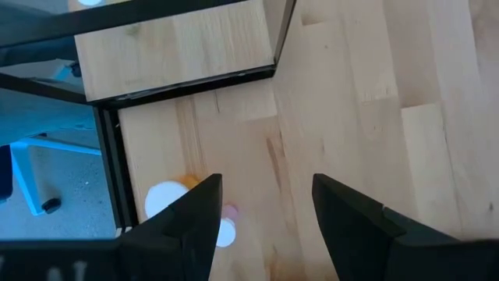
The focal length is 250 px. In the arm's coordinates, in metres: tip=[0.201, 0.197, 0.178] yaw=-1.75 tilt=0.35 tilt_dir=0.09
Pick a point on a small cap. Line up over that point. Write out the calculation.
Small cap: pixel (226, 239)
Where the gripper would land: (275, 150)
Error right in the image ≈ -0.047 m
Error up in the image ≈ -0.083 m
Image right, in the arm's axes = (cos(yaw), sin(yaw)) = (cos(-1.75), sin(-1.75)) = (-0.178, -0.984)
Image up, in the arm's axes = (-sin(yaw), cos(yaw)) = (0.984, -0.178)
Move = error right × image right + error up × image up = -0.047 × (-0.178, -0.984) + (-0.083) × (0.984, -0.178) = (-0.073, 0.061) m
Target = tip + move = (0.201, 0.197) + (-0.073, 0.061) = (0.128, 0.258) m
Length of the move = √((-0.073)² + 0.061²) = 0.095 m
Lined up before the move (within 0.02 m)? 0.095 ≥ 0.02, so no
